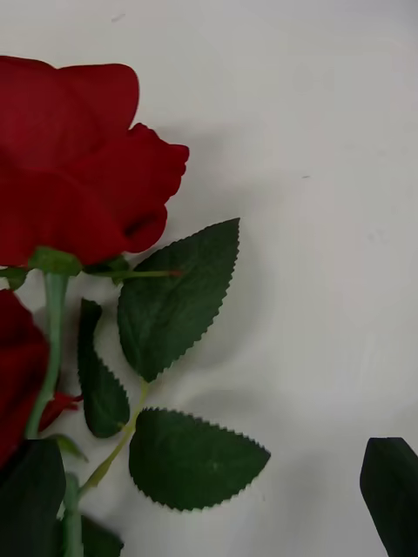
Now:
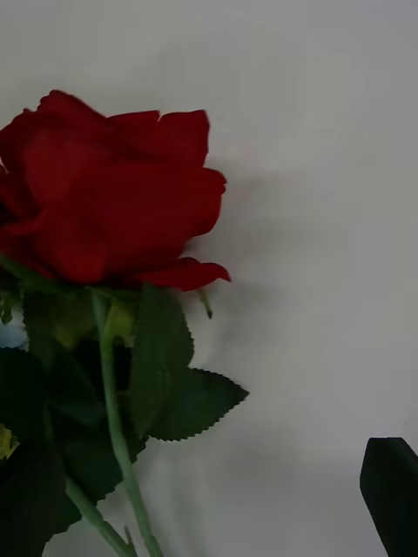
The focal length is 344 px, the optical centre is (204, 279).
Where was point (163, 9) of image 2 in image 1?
out of view
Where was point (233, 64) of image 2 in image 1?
out of view
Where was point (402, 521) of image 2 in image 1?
on the gripper
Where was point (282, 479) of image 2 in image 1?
out of view
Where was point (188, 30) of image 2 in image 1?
out of view
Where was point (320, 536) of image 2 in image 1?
out of view
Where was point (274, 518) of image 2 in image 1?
out of view
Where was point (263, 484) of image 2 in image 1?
out of view
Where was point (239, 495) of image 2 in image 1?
out of view
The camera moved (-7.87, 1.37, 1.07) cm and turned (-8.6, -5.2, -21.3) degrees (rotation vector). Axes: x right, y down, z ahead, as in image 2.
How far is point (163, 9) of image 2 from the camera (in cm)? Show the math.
Same point in image 1: out of view, so can't triangulate
Depth by eye ≈ 14.9 cm
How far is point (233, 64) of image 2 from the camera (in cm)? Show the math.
Same point in image 1: out of view, so can't triangulate
Depth by eye ≈ 14.5 cm
